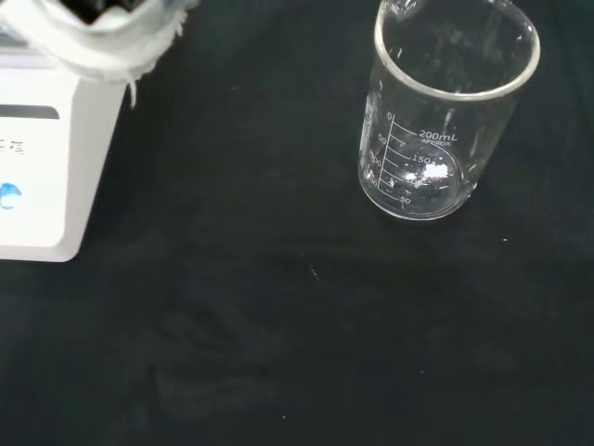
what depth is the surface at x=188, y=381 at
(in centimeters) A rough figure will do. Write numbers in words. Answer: twenty-six centimetres
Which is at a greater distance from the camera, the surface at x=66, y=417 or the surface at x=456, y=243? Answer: the surface at x=456, y=243
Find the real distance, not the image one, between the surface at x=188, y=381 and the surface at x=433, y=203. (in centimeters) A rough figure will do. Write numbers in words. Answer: fifteen centimetres
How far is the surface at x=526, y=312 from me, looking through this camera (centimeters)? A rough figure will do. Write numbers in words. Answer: twenty-seven centimetres
